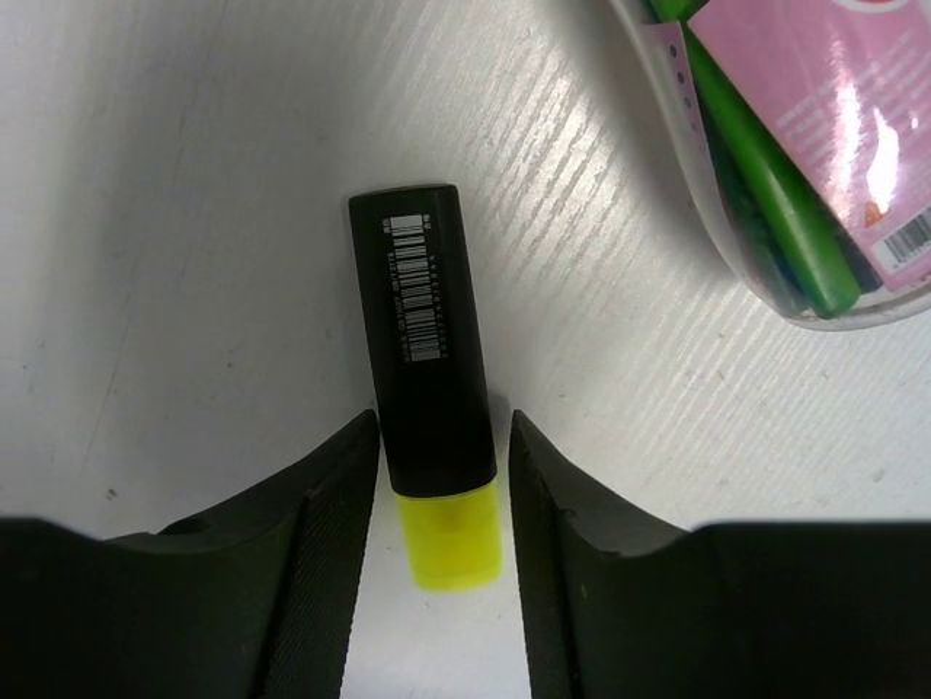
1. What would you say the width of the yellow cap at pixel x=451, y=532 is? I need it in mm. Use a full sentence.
The real width of the yellow cap at pixel x=451, y=532 is roughly 25 millimeters.
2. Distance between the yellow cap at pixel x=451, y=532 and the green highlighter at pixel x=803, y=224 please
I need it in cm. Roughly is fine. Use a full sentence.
Measured point to point, the yellow cap at pixel x=451, y=532 and the green highlighter at pixel x=803, y=224 are 10 centimeters apart.
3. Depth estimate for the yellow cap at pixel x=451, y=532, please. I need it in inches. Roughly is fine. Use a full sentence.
The yellow cap at pixel x=451, y=532 lies at roughly 6 inches from the camera.
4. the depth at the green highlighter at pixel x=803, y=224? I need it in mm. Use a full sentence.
Measured from the camera, the green highlighter at pixel x=803, y=224 is 99 millimeters away.
